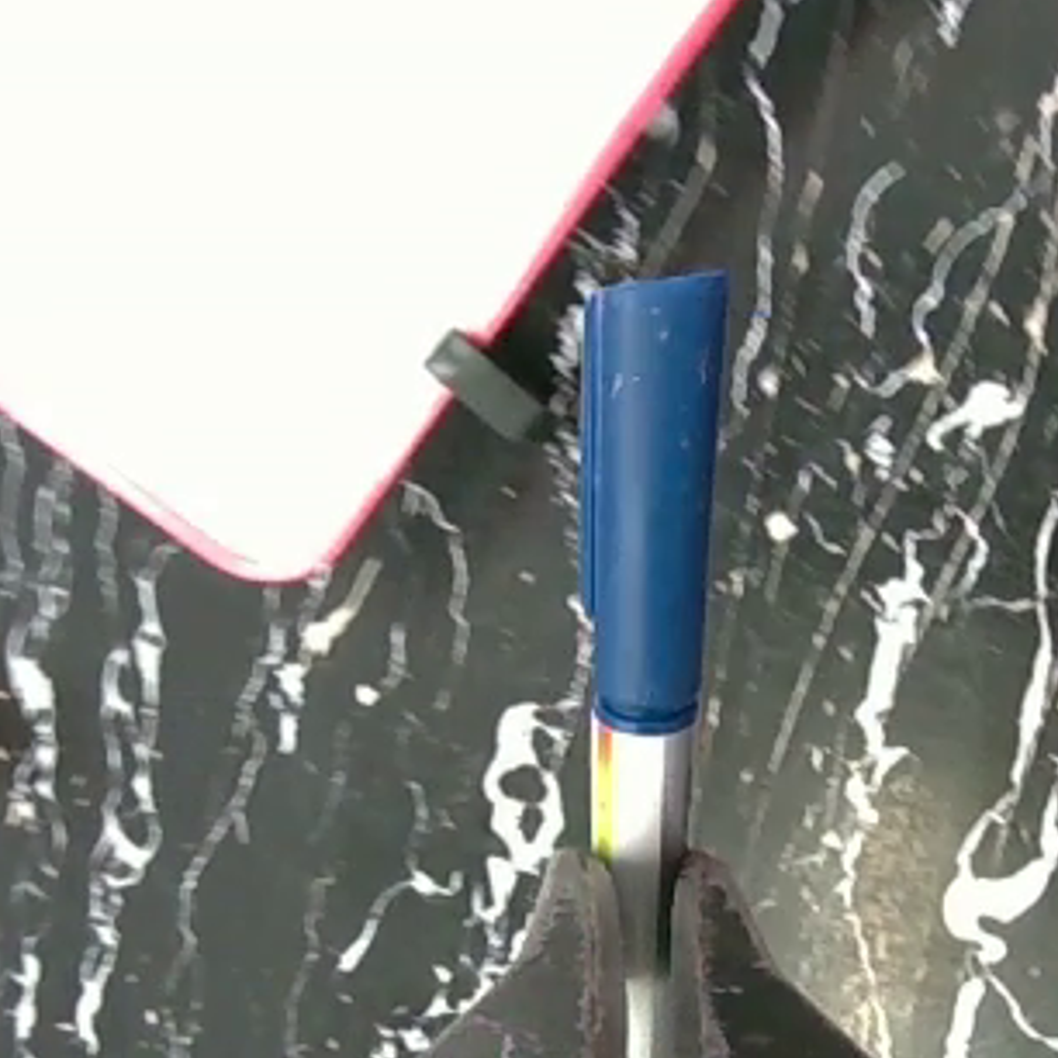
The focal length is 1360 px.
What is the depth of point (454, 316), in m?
0.34
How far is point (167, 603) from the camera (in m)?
0.44
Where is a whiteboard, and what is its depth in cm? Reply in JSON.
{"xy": [171, 153], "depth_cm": 33.4}
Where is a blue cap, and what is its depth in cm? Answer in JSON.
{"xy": [655, 333], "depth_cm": 11.5}
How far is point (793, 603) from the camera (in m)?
0.32
